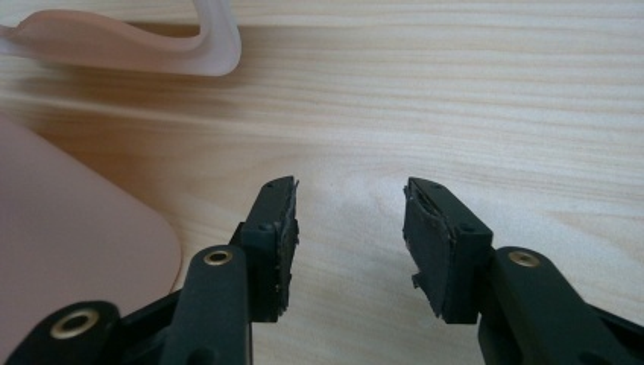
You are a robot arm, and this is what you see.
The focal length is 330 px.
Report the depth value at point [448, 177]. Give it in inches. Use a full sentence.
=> Relative to the camera, point [448, 177] sits at a depth of 5.4 inches.
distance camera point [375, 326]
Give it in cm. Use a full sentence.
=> Point [375, 326] lies at roughly 11.9 centimetres from the camera.
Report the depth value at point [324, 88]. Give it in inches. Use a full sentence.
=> Point [324, 88] is at a depth of 6.7 inches.
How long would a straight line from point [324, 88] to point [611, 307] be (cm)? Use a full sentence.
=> The straight-line distance between point [324, 88] and point [611, 307] is 14.5 centimetres.
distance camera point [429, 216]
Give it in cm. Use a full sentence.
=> The z-distance from the camera to point [429, 216] is 8.2 centimetres.
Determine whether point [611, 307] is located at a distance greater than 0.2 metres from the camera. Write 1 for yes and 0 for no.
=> 0
